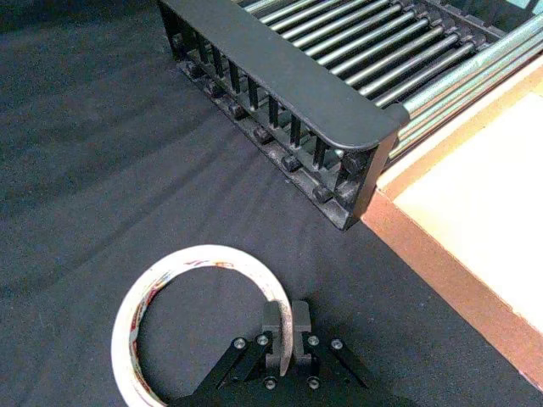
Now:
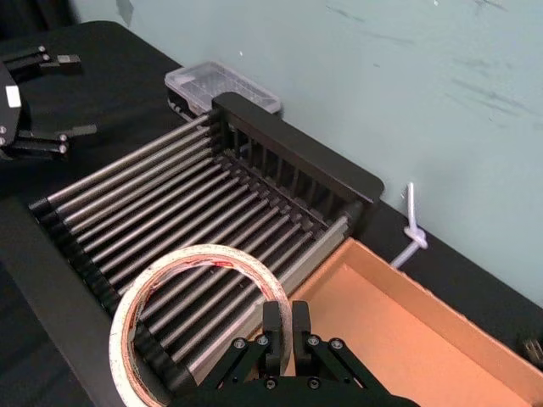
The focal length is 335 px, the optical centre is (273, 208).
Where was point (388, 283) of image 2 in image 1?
out of view
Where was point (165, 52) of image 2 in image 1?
out of view
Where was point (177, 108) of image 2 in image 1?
out of view
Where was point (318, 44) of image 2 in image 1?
out of view
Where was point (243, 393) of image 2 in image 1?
on the gripper
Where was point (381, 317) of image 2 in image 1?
out of view
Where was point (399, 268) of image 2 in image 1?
out of view
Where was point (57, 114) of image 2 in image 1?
out of view
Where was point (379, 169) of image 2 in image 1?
out of view
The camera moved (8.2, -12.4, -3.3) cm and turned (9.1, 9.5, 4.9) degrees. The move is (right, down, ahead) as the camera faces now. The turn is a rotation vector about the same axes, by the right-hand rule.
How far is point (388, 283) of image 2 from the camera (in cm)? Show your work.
Match in image 1: out of view, so can't triangulate
Estimated depth ≈ 31.7 cm
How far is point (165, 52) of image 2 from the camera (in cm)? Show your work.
Match in image 1: out of view, so can't triangulate
Estimated depth ≈ 62.3 cm
